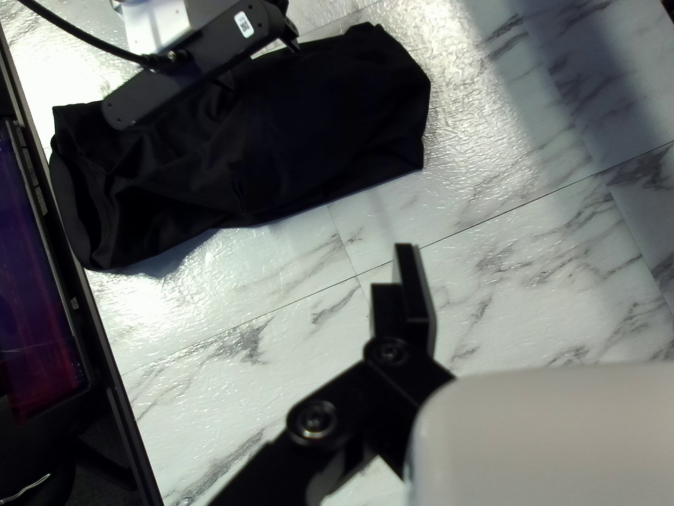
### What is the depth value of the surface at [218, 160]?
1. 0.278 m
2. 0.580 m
2.

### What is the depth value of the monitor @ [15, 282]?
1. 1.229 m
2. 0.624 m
2.

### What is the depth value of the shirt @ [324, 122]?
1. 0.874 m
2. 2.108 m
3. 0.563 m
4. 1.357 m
3.

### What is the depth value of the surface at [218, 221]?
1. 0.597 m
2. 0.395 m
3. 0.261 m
1.

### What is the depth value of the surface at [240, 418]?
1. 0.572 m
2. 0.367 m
1.

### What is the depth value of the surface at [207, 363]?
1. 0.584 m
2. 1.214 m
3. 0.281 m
1.

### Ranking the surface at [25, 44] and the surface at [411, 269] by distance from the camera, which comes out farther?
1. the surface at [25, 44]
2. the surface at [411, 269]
1.

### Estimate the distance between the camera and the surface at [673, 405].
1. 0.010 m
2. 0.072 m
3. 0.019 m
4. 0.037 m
2.

